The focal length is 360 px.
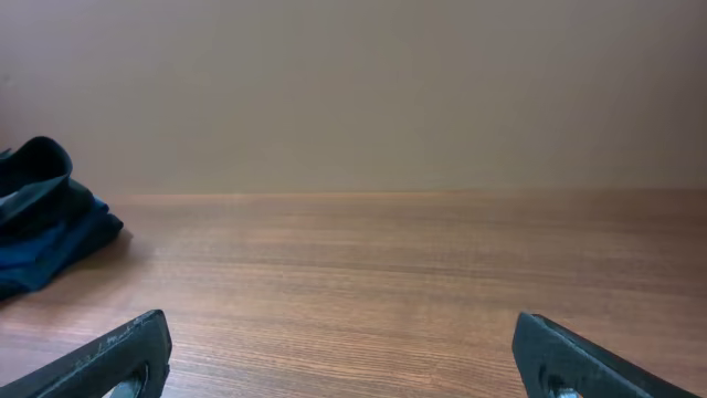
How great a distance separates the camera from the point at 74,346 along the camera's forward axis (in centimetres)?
37.1

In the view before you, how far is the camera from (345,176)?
65.1 centimetres

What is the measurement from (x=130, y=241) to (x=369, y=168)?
16.19 inches

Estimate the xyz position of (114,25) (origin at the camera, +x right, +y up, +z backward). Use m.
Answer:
(-0.407, 0.297, -0.613)

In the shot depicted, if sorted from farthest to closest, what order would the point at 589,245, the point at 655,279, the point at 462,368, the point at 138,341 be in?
the point at 589,245, the point at 655,279, the point at 462,368, the point at 138,341

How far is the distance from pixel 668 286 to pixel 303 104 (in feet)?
1.74

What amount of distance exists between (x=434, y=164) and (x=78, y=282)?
0.55m

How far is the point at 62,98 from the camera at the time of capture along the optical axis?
71.1cm

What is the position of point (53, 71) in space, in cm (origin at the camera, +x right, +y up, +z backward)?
(-57.2, 24.4, -68.4)

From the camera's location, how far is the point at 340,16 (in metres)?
0.53

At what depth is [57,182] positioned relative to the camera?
46.0 centimetres

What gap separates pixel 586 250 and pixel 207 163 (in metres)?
0.64

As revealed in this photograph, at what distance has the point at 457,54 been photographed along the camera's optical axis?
51.8 centimetres

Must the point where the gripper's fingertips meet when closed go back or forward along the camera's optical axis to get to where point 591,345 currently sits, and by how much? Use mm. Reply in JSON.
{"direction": "back", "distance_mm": 22}

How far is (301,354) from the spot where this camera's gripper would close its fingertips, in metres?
0.26

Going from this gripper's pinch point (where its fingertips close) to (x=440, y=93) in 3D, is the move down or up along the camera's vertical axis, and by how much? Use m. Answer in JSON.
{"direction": "up", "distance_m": 0.195}

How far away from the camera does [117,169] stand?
763mm

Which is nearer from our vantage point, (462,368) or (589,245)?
(462,368)

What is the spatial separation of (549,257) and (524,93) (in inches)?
9.69

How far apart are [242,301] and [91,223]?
12.43 inches

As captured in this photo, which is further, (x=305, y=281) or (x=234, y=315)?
(x=305, y=281)

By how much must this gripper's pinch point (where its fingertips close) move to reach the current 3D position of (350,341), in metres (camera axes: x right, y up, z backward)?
(0.001, -0.101, -0.244)

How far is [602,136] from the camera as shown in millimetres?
526

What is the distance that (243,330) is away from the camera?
1.202 ft

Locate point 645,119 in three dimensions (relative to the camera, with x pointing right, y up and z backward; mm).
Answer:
(419, 110, -503)

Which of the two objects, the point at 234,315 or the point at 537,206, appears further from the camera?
the point at 537,206

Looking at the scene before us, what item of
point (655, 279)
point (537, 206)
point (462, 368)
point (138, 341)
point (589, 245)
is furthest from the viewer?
point (537, 206)
